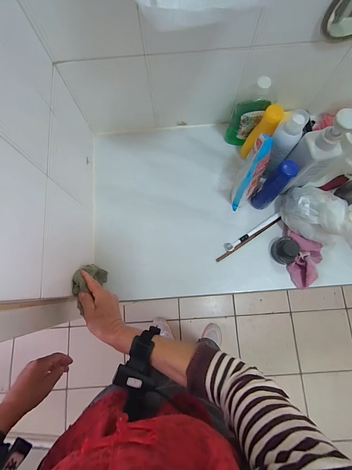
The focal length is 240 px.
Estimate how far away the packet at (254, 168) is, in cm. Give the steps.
Opposite edges: (269, 136), (232, 209)
Physical size: about 18.6 cm
Size in the image = sqrt((269 - 232)^2 + (209 - 136)^2) = 82 px
Depth = focal length * physical size / size in the image = 240 * 18.6 / 82 = 54.4 cm
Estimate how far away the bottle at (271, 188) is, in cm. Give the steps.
Opposite edges: (294, 162), (254, 207)
Physical size: about 13.8 cm
Size in the image = sqrt((294 - 254)^2 + (207 - 162)^2) = 60 px
Depth = focal length * physical size / size in the image = 240 * 13.8 / 60 = 55.2 cm
